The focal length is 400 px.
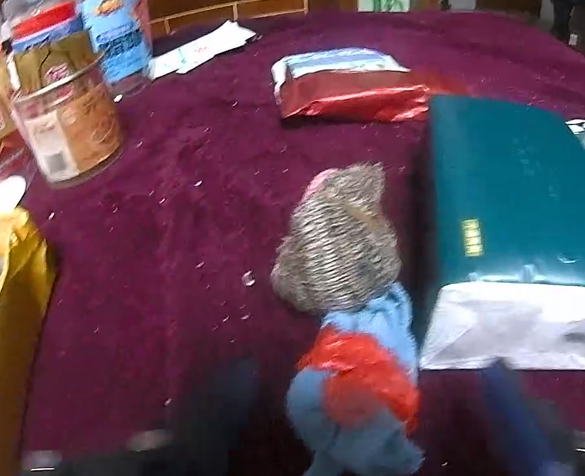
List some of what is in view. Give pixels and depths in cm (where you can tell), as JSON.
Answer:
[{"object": "maroon table", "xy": [166, 209], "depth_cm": 23.8}, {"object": "grey knitted glove", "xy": [334, 242], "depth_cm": 13.8}, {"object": "teal tissue pack", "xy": [509, 209], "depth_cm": 12.6}, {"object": "gold box", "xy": [10, 313]}]

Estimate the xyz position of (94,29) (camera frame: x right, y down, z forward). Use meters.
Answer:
(-0.216, -0.213, 0.338)

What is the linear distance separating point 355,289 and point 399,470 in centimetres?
6.4

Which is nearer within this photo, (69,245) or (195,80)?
(69,245)

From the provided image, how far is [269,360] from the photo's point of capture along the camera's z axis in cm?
15.6

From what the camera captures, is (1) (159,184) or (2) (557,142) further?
(1) (159,184)

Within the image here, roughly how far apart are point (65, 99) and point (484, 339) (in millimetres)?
296

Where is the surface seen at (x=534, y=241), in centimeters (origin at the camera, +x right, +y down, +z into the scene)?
(7.9, 0.1, 11.3)

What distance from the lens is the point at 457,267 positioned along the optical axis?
113 mm

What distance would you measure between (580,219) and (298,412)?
0.401 feet

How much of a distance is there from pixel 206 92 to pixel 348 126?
0.534 feet

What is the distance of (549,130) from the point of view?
0.171 metres

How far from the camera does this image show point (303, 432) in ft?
0.371

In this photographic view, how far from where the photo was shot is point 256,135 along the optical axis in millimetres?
293

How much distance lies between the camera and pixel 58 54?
0.747ft

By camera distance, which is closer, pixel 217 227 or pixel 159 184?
pixel 217 227

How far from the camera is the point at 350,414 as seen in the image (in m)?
0.108

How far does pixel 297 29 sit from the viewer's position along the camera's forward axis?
0.508m
